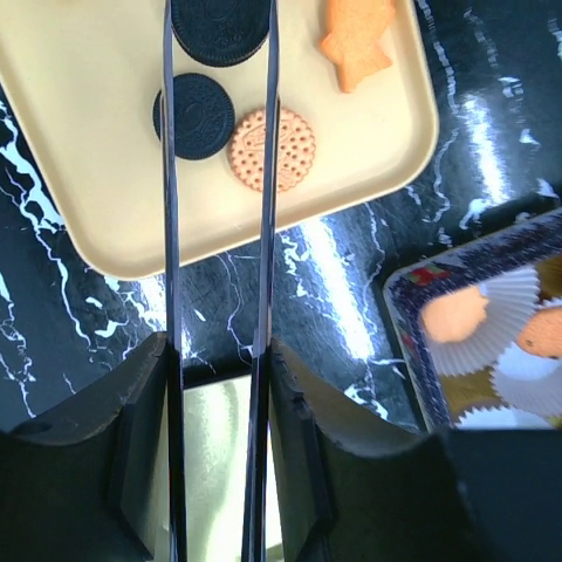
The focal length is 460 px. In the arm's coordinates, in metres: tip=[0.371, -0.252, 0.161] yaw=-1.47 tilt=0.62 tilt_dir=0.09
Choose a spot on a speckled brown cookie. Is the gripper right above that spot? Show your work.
Speckled brown cookie: pixel (561, 333)
Where the gripper would land: (221, 260)
Offset right in the image: about 0.206 m
Offset up in the image: about -0.036 m
Image right, in the arm's axes = (cos(yaw), sin(yaw)) = (cos(-1.47), sin(-1.47)) = (0.101, -0.995)
Image up, in the arm's axes = (-sin(yaw), cos(yaw)) = (0.995, 0.101)
Move = offset right * image right + offset up * image up = 0.206 * (0.101, -0.995) + (-0.036) * (0.995, 0.101) = (-0.015, -0.209) m
Goal = tip + move = (0.371, -0.252) + (-0.015, -0.209) = (0.356, -0.461) m
Distance to move = sqrt((-0.015)^2 + (-0.209)^2) = 0.210 m
Lined up (within 0.02 m)? 0.210 >= 0.02, so no
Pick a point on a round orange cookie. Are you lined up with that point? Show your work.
Round orange cookie: pixel (296, 135)
Where the gripper would land: (221, 260)
Offset right in the image: about 0.041 m
Offset up in the image: about 0.075 m
Image right, in the arm's axes = (cos(yaw), sin(yaw)) = (cos(-1.47), sin(-1.47)) = (0.101, -0.995)
Image up, in the arm's axes = (-sin(yaw), cos(yaw)) = (0.995, 0.101)
Move = offset right * image right + offset up * image up = 0.041 * (0.101, -0.995) + 0.075 * (0.995, 0.101) = (0.079, -0.033) m
Goal = tip + move = (0.371, -0.252) + (0.079, -0.033) = (0.450, -0.285) m
Distance to move = sqrt(0.079^2 + (-0.033)^2) = 0.086 m
Lined up (within 0.02 m)? 0.086 >= 0.02, so no
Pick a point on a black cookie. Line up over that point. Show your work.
Black cookie: pixel (203, 105)
Where the gripper would land: (221, 260)
Offset right in the image: about -0.012 m
Offset up in the image: about 0.090 m
Image right, in the arm's axes = (cos(yaw), sin(yaw)) = (cos(-1.47), sin(-1.47)) = (0.101, -0.995)
Image up, in the arm's axes = (-sin(yaw), cos(yaw)) = (0.995, 0.101)
Move = offset right * image right + offset up * image up = -0.012 * (0.101, -0.995) + 0.090 * (0.995, 0.101) = (0.088, 0.021) m
Goal = tip + move = (0.371, -0.252) + (0.088, 0.021) = (0.459, -0.231) m
Distance to move = sqrt(0.088^2 + 0.021^2) = 0.090 m
Lined up to begin with (within 0.02 m)? 0.090 >= 0.02, so no
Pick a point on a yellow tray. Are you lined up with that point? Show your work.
Yellow tray: pixel (77, 63)
Where the gripper would land: (221, 260)
Offset right in the image: about -0.083 m
Offset up in the image: about 0.113 m
Image right, in the arm's axes = (cos(yaw), sin(yaw)) = (cos(-1.47), sin(-1.47)) = (0.101, -0.995)
Image up, in the arm's axes = (-sin(yaw), cos(yaw)) = (0.995, 0.101)
Move = offset right * image right + offset up * image up = -0.083 * (0.101, -0.995) + 0.113 * (0.995, 0.101) = (0.104, 0.094) m
Goal = tip + move = (0.371, -0.252) + (0.104, 0.094) = (0.475, -0.158) m
Distance to move = sqrt(0.104^2 + 0.094^2) = 0.140 m
Lined up (within 0.02 m)? 0.140 >= 0.02, so no
